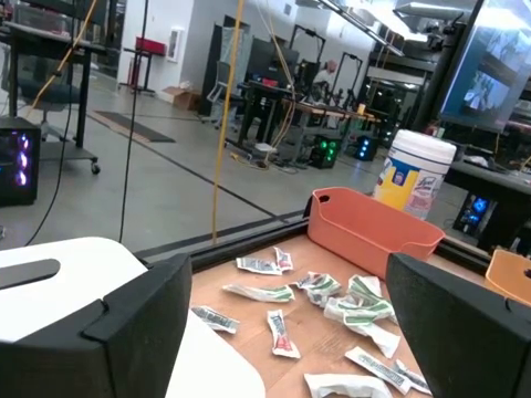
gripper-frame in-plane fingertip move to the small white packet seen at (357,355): 3.6 inches to the right, then 8.0 inches down
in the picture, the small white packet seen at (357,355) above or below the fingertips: below
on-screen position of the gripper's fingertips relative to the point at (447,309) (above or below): above
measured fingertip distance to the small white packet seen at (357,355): 11.3 inches
